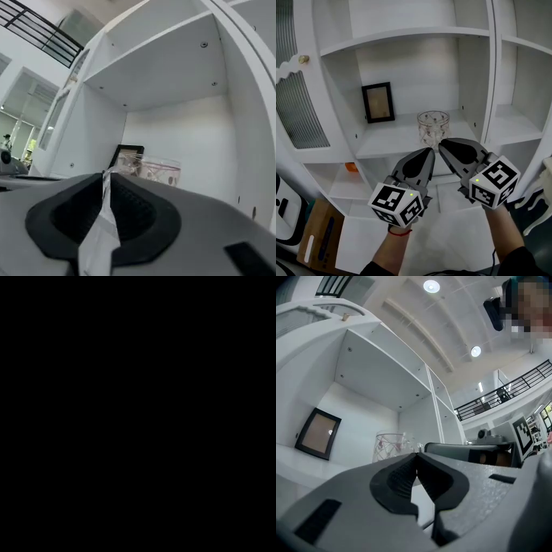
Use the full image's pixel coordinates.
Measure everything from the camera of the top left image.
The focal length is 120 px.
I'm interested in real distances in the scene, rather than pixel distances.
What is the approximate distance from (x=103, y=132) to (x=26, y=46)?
2275mm

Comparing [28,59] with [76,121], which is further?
[28,59]

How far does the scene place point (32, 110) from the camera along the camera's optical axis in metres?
3.00

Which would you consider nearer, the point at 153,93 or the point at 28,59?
the point at 153,93

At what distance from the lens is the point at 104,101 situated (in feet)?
1.37

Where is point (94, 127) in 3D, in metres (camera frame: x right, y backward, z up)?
(-0.145, -0.386, 0.034)

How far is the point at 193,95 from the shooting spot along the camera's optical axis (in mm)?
355

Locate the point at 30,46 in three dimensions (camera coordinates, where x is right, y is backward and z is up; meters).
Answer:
(-1.719, -1.120, 1.496)

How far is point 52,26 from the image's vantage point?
4.764 ft

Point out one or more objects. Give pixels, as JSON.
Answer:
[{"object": "cup", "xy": [159, 169]}]

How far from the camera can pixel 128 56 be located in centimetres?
24.0

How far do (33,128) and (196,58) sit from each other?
6177mm

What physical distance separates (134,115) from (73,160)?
0.968 ft

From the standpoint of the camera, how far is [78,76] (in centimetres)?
36.1

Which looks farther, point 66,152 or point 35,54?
point 35,54

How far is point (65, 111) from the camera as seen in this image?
1.024 ft

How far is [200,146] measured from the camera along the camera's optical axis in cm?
33.2

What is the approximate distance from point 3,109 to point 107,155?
6.16 metres
